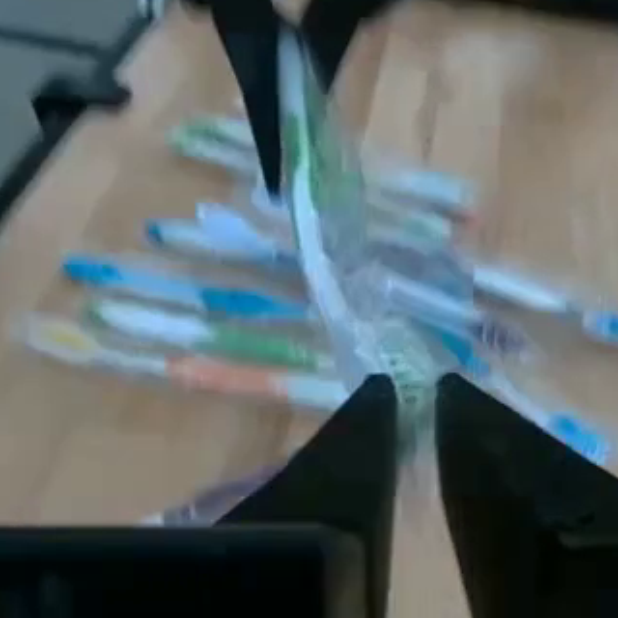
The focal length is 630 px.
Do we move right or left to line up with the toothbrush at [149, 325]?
Left
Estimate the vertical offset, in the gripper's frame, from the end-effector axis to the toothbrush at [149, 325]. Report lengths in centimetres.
Down 6.8cm
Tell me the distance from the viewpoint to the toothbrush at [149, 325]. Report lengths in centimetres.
30.5cm
